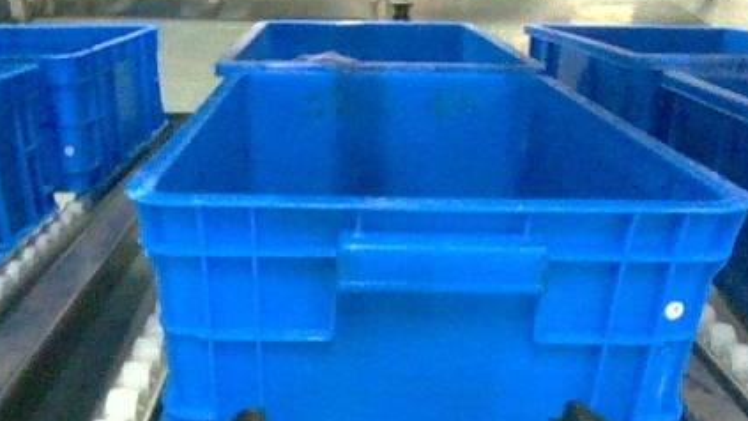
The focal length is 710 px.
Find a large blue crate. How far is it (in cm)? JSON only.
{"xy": [425, 257], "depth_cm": 34.1}
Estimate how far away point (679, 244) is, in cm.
35.2
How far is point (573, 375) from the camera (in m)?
0.394
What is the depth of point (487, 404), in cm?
40.3
